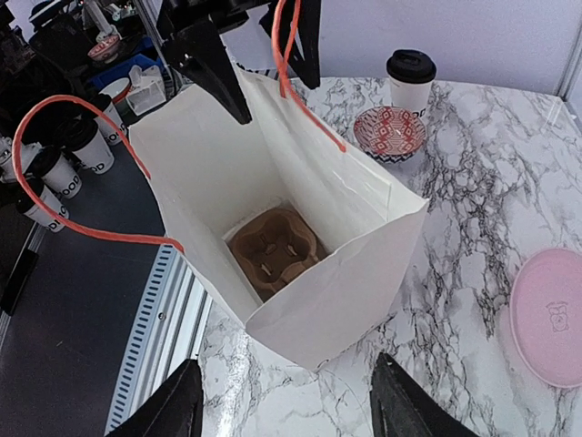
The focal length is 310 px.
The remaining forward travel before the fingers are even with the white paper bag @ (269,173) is 30.5 cm.
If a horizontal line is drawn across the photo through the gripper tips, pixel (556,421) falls below it.
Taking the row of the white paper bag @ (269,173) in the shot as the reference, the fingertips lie below it.
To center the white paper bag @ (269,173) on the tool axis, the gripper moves 1.7 cm left and 3.2 cm down.
